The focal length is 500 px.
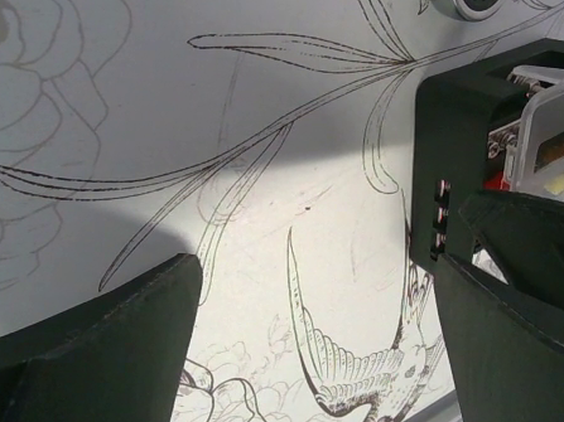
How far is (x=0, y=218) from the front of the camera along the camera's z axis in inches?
4.74

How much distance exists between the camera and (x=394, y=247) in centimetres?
21.1

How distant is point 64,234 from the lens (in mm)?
130

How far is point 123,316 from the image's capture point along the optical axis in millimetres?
101

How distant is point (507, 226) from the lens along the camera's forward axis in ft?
0.505

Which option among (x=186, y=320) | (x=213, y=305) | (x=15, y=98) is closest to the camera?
(x=15, y=98)

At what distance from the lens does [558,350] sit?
0.070 metres

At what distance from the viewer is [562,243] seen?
139mm

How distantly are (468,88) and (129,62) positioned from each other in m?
0.107

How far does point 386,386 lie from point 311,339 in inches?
3.11

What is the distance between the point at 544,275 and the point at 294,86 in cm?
9.7

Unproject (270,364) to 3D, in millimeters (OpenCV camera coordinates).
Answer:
(-4, 61, 198)

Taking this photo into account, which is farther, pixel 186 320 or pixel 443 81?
pixel 443 81

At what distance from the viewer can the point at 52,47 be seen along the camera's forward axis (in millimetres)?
111

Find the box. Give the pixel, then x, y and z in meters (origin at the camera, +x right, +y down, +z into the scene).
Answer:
(458, 169), at (0.064, -0.015, 0.173)

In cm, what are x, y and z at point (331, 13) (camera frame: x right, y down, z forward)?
(1.5, -5.9, 14.4)

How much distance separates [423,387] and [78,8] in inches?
10.29

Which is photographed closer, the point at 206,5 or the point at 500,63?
the point at 206,5
